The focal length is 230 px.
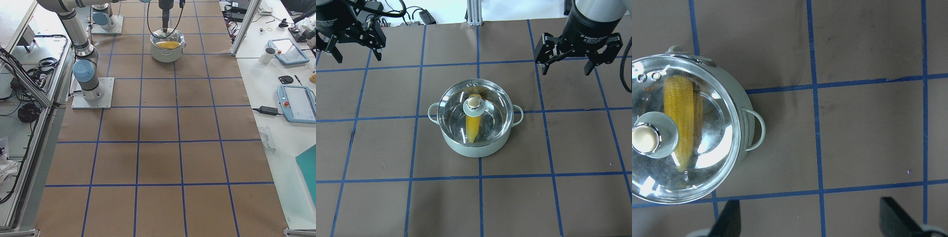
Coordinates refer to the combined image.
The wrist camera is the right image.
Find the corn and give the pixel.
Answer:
(678, 119)

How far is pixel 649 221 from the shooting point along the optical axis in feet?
1.733

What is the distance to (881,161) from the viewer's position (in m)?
0.509

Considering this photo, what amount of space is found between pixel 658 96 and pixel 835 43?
35.2 cm

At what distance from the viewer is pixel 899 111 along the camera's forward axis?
494mm

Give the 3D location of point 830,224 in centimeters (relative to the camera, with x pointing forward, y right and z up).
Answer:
(52.8, 8.7, -24.9)

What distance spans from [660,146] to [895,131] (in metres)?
0.448

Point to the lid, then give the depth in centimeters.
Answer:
(711, 148), 40.1 centimeters

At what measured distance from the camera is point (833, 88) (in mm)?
488

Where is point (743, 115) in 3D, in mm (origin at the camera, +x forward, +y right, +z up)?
(394, -85, 3)

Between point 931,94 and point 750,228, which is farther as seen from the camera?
point 750,228

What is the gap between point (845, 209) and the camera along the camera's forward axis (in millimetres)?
523

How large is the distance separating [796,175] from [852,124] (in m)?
0.169

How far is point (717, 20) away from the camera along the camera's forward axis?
18.49 inches

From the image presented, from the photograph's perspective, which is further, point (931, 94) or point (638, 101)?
point (931, 94)

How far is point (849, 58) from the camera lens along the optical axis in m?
0.480

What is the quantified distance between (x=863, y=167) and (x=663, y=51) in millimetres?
499

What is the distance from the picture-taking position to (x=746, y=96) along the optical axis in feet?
1.481

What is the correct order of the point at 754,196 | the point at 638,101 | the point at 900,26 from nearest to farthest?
1. the point at 638,101
2. the point at 900,26
3. the point at 754,196
